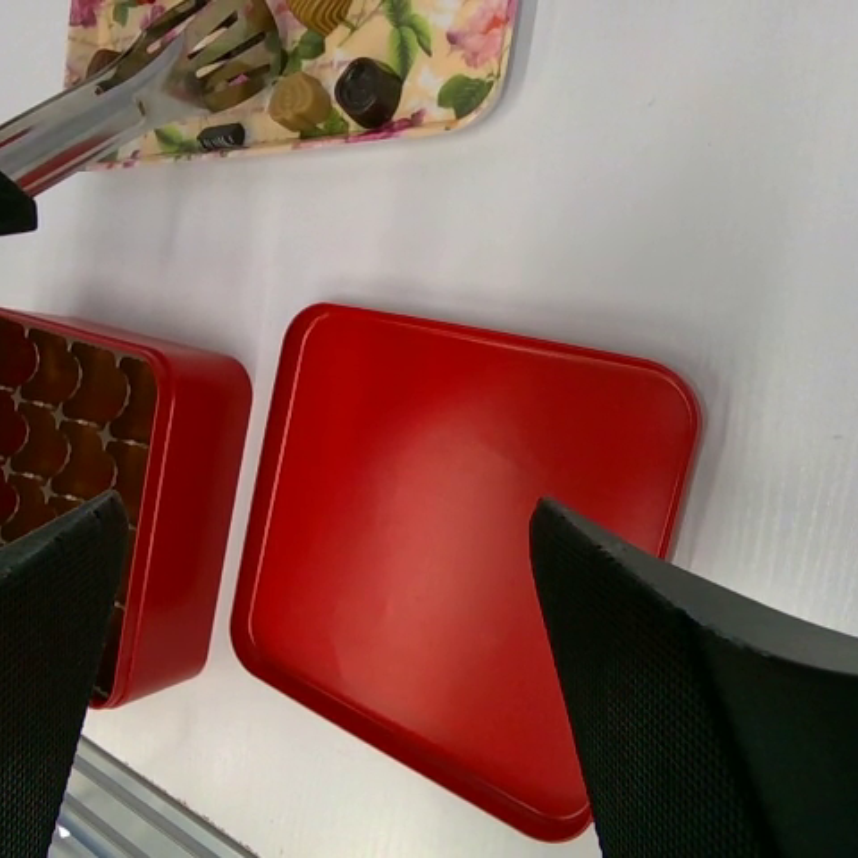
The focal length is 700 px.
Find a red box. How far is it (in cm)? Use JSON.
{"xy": [75, 410], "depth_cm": 37.9}
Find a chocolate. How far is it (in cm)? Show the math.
Position in the image: (369, 90)
Edge pixels: (345, 68), (392, 115)
Size in pixels = √((392 − 345)² + (115 − 68)²) = 66 px
Real size ≈ 2.9 cm
Depth = focal length × real size / size in pixels = 700 × 2.9 / 66 = 30.8 cm
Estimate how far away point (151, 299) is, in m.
0.408
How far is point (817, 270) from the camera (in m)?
0.222
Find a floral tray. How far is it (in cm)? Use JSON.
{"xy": [420, 58], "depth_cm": 30.1}
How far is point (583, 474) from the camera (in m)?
0.264
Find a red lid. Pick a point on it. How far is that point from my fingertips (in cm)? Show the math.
Where the fingertips would meet: at (325, 512), depth ≈ 14.9 cm
Red lid: at (417, 438), depth ≈ 30.6 cm
Ahead = object depth − fingertip depth = 30.6 − 14.9 = 15.7 cm
Right of the fingertips ≈ 3.7 cm
Down from the fingertips ≈ -1.3 cm
Distance = √(ahead² + right² + down²) = √(15.7² + 3.7² + (-1.3)²) = 16.2 cm
